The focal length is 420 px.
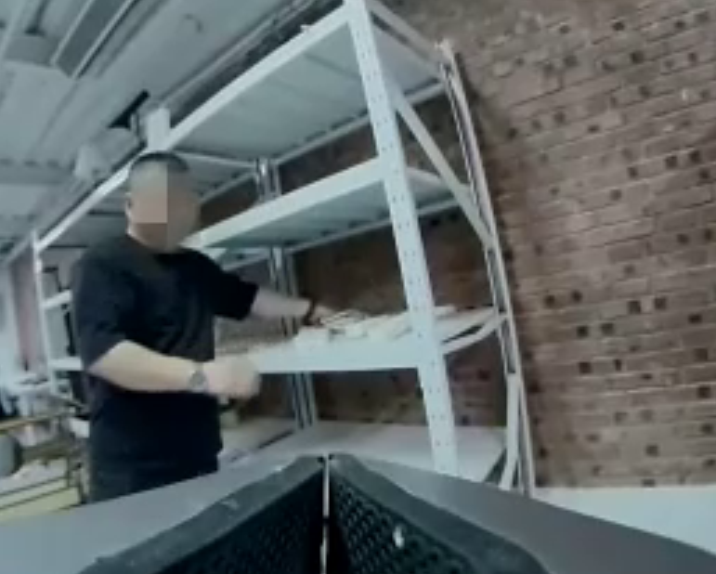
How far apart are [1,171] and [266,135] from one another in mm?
3323

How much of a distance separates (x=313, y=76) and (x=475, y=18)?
2.318 ft

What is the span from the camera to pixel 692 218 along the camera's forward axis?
1.098m

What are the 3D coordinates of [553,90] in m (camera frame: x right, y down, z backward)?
(0.672, -0.652, -1.282)

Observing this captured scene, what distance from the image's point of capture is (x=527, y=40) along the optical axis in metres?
1.298

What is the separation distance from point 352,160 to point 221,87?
1038 mm

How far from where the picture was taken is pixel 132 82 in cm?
204.0

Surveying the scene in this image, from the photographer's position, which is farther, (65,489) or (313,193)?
(65,489)

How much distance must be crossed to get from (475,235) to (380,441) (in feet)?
2.758

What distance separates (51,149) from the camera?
3127 mm

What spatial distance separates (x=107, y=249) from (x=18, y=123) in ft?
9.507

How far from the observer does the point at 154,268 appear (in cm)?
97.6

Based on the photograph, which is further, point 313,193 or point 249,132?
point 249,132

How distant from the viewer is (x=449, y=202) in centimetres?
145.7

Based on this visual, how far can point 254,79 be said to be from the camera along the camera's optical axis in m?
1.118

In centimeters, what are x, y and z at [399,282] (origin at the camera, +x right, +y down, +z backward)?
(16.8, -1.6, -168.4)

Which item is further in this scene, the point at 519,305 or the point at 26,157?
the point at 26,157

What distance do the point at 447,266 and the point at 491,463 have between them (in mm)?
711

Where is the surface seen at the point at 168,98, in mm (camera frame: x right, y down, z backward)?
(-1163, -1159, -2282)

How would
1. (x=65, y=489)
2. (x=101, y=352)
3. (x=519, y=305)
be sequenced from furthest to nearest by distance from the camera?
(x=65, y=489), (x=519, y=305), (x=101, y=352)

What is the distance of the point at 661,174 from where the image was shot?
1.134 m

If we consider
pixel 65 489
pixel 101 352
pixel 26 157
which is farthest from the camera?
pixel 26 157

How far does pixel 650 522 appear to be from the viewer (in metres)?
1.197
